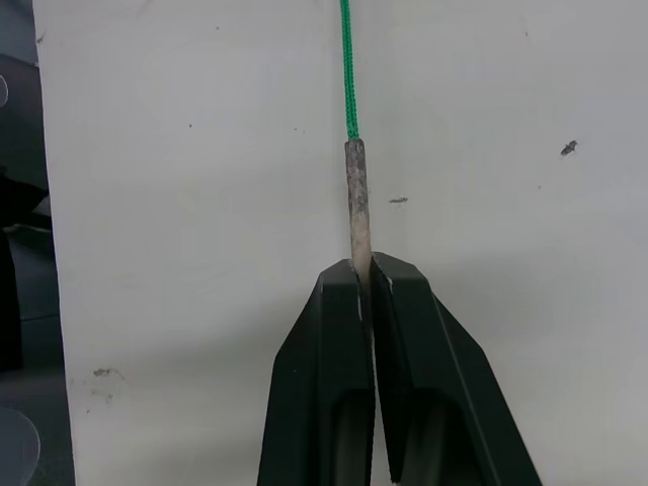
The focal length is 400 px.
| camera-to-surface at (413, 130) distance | 12.3 cm |
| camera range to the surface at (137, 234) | 11.5 cm |
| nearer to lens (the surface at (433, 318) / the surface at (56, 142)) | the surface at (433, 318) |
